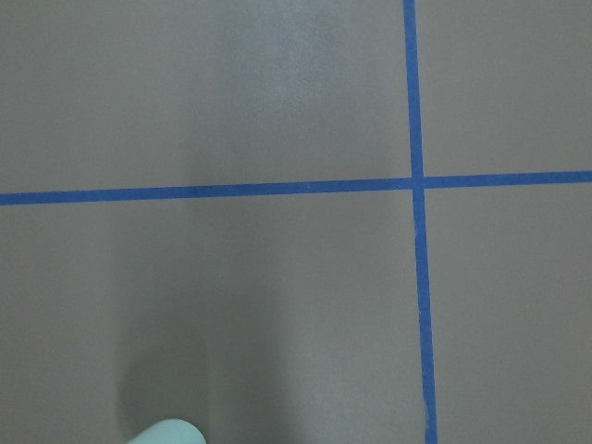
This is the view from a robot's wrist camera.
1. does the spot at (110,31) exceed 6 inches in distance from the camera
yep
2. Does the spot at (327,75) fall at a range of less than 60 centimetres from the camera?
yep
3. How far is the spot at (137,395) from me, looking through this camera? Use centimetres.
35.3 centimetres
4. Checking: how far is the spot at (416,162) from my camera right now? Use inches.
14.5 inches
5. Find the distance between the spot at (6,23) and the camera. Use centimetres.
37.6 centimetres
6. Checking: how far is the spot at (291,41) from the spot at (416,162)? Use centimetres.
15.2 centimetres
